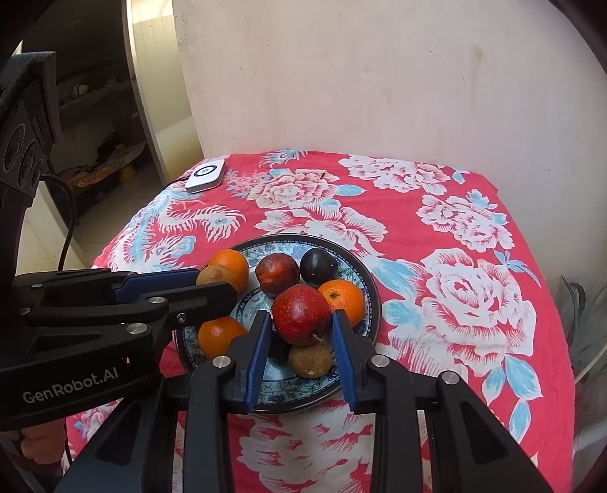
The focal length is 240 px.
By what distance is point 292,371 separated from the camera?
13.1cm

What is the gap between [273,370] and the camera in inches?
5.21

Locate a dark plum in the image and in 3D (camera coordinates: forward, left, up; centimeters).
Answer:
(318, 268), at (16.8, -1.1, -1.5)

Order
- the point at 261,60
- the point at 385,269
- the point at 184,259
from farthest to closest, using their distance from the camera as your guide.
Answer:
the point at 261,60
the point at 184,259
the point at 385,269

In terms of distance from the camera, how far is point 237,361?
0.254 feet

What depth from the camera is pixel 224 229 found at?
0.255 metres

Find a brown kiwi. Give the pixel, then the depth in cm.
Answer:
[311, 359], 11.8 cm

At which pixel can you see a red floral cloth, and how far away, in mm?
(456, 267), 183 mm

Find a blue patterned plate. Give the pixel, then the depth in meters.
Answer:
(364, 274), 0.170 meters

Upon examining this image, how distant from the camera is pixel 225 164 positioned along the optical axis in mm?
393

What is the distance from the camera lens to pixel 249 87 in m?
0.339

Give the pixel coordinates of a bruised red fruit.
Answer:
(276,273)

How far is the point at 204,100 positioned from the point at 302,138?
21.4 cm

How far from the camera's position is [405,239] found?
21.7cm

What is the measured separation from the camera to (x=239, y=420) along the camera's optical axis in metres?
0.109

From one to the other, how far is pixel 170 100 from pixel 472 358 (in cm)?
176.6

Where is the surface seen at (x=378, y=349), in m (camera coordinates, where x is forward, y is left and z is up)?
(0.139, -0.049, -0.067)

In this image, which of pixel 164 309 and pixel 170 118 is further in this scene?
pixel 170 118

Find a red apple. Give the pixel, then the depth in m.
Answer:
(301,314), 0.111 m

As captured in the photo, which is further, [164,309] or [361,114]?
[361,114]

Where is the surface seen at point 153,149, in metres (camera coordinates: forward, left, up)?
(1.192, 0.952, 0.627)

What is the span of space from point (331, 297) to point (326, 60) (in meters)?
0.352

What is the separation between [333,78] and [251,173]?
0.206m
